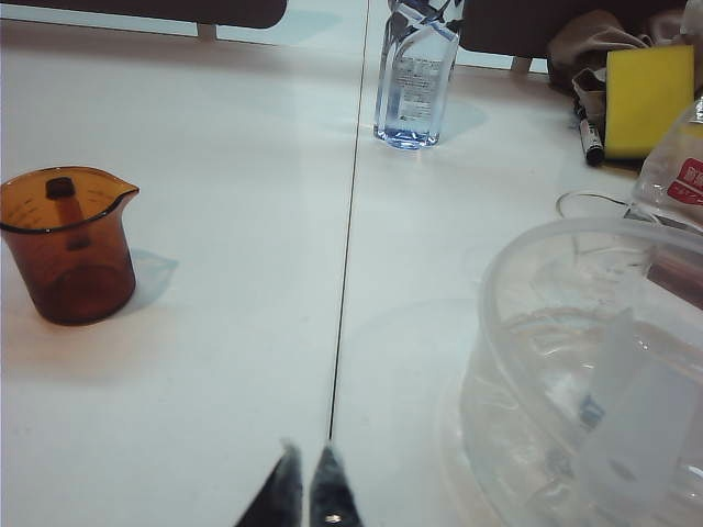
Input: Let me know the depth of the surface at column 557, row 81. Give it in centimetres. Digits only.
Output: 60.7
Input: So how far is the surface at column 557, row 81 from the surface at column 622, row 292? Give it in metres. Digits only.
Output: 0.427
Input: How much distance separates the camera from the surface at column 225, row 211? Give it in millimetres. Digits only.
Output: 347
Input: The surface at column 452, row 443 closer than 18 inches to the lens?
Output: yes
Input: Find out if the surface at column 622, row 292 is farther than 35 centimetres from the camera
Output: no
